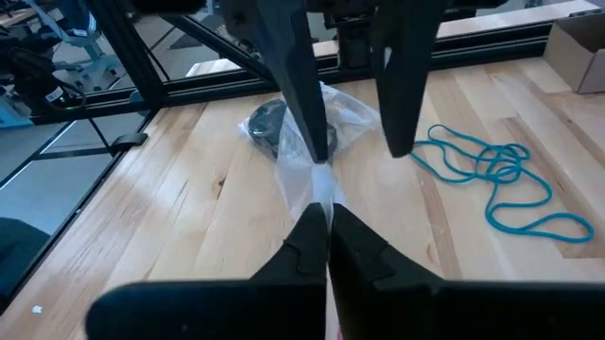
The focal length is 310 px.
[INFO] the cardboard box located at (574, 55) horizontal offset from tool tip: right 31.4 centimeters
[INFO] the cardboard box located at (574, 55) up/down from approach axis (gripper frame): up 5.5 centimeters
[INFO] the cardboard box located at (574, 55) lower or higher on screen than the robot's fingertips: higher
